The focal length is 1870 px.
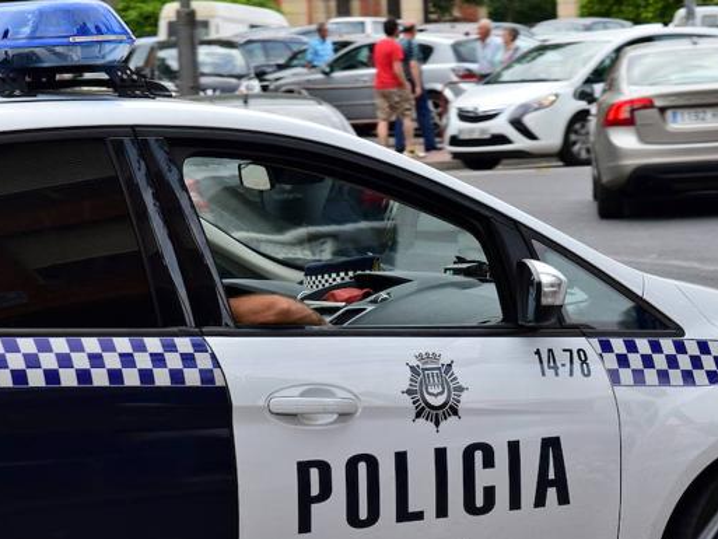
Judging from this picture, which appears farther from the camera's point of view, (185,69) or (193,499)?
(185,69)

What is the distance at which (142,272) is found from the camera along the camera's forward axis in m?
3.72

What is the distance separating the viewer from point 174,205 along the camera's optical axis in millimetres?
3786

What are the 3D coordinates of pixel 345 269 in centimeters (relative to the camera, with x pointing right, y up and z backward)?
(-4, 0, -513)

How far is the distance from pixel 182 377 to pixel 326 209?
3.03 m

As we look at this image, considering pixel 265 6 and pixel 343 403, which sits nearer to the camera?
pixel 343 403

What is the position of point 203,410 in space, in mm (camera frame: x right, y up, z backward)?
(-304, -277, -3659)

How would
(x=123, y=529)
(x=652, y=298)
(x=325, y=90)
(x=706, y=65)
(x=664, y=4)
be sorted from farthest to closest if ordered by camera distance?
(x=664, y=4), (x=325, y=90), (x=706, y=65), (x=652, y=298), (x=123, y=529)

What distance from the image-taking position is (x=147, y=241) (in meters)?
3.73

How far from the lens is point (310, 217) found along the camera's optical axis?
6.82 meters

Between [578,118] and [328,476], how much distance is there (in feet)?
53.9

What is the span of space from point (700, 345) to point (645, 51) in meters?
10.9

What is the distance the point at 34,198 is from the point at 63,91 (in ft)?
1.78

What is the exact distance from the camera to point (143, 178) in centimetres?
378

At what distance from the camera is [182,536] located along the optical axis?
11.9ft

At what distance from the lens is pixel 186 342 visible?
3.71 metres

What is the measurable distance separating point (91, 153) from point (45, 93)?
418 millimetres

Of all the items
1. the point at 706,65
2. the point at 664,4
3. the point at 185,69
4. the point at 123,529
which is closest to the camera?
the point at 123,529

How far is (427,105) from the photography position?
22.9 metres

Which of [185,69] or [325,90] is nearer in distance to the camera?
[185,69]

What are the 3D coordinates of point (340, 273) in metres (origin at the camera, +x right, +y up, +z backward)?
(-0.05, -0.01, -5.12)

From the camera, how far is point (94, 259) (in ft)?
12.1

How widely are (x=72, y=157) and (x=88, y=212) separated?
0.12 meters
